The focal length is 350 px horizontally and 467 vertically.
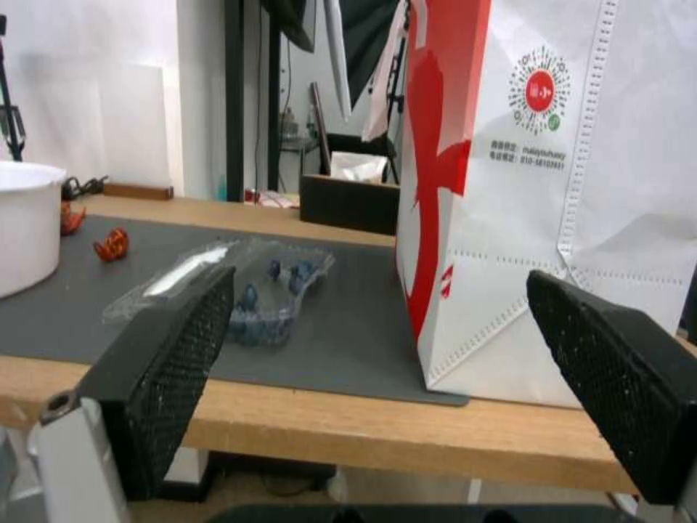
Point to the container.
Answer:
(254, 297)

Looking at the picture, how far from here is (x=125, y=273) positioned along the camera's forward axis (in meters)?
0.458

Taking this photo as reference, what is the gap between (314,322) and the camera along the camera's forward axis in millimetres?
394

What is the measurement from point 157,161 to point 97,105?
187mm

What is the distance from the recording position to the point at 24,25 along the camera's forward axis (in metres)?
0.817

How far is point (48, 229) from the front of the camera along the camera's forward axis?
0.409 metres

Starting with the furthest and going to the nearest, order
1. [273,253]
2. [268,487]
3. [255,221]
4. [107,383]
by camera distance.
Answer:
1. [268,487]
2. [255,221]
3. [273,253]
4. [107,383]

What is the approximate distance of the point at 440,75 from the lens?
29.6cm

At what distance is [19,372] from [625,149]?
481 mm

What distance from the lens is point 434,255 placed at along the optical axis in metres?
0.301

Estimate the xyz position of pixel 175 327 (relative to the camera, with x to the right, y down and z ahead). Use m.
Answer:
(-0.042, 0.012, 0.084)

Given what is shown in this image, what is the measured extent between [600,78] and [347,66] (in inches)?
46.68

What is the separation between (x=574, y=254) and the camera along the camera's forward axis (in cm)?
27.0

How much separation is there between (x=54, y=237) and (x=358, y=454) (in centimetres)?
42.0

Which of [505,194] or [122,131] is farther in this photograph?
[122,131]

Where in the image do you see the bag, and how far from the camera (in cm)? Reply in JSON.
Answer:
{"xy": [552, 197], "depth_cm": 26.3}

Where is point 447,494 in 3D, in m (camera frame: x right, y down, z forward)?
(0.335, 0.599, 1.191)

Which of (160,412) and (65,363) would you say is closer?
(160,412)

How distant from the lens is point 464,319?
0.284m
